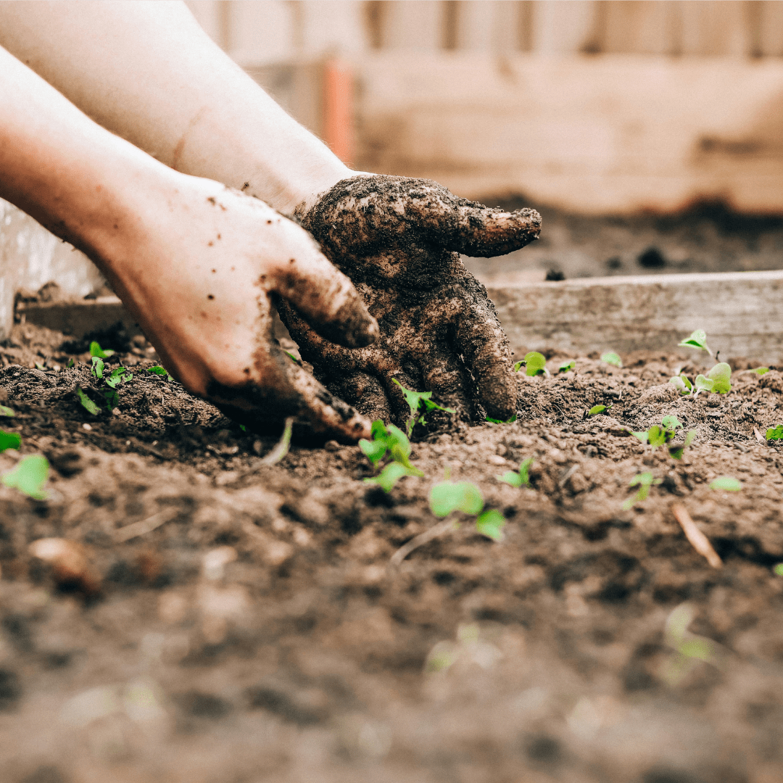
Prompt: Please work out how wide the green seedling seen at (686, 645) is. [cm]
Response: 2.3 centimetres.

